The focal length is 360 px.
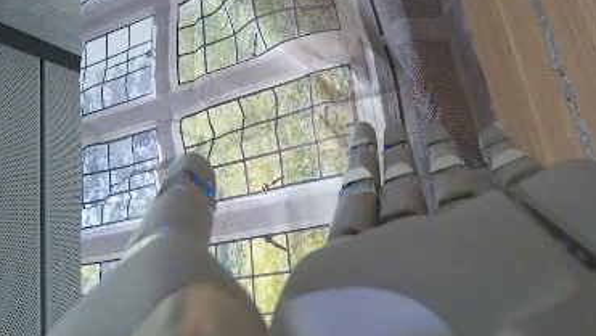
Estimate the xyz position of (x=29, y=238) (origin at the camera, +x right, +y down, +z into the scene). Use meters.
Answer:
(-0.927, 0.219, 1.409)

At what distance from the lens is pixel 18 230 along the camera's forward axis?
1.385m

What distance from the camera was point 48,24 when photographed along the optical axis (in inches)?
59.50

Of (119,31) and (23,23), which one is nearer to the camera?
(119,31)

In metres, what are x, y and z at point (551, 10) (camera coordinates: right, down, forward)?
(0.212, -0.120, 0.266)

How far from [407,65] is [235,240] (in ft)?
1.258

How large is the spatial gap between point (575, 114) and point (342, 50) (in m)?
0.356

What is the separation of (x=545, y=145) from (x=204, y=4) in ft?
2.026

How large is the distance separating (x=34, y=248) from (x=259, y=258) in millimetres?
1195

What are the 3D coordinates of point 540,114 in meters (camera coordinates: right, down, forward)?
(0.257, -0.051, 0.346)

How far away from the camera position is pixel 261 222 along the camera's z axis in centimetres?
59.8

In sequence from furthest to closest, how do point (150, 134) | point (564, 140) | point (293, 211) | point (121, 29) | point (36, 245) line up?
point (36, 245)
point (121, 29)
point (150, 134)
point (293, 211)
point (564, 140)

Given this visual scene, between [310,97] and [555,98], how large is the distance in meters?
0.348

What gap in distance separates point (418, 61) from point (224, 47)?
354 millimetres

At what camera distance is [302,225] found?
565 millimetres

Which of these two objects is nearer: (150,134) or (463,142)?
(463,142)

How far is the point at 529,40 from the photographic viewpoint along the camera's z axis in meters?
0.328

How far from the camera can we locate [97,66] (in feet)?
2.705

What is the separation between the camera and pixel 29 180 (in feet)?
4.754

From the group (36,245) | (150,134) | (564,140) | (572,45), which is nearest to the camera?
(572,45)

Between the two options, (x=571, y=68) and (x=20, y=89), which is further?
(x=20, y=89)

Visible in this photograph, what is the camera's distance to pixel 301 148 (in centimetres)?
57.2

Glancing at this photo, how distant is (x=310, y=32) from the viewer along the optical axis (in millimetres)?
576
